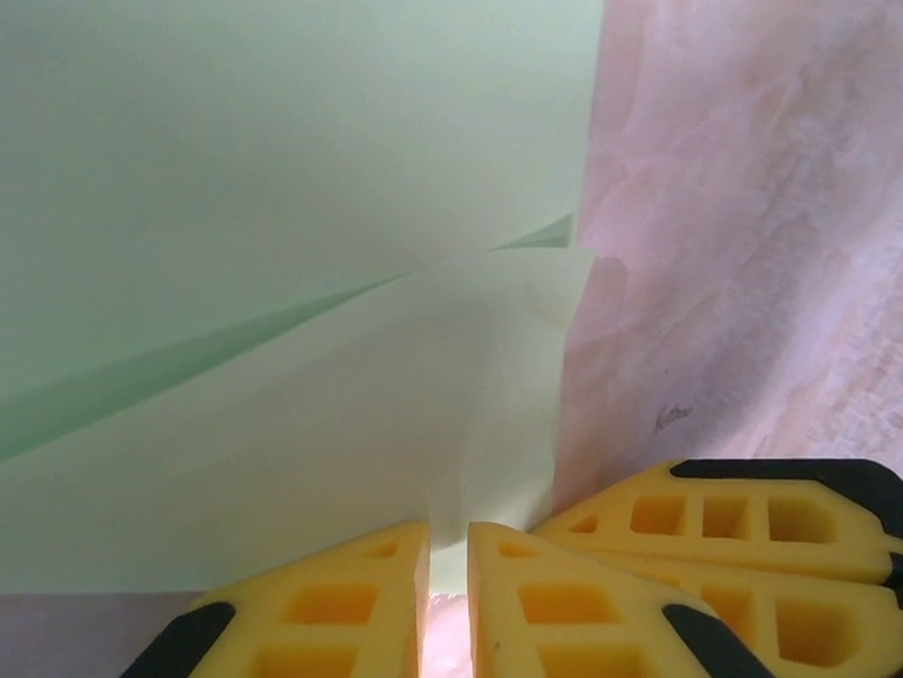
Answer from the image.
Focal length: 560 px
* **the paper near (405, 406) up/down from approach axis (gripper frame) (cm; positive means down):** -3.0
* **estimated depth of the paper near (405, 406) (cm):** 7.8
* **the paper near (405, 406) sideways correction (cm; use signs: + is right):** -0.6
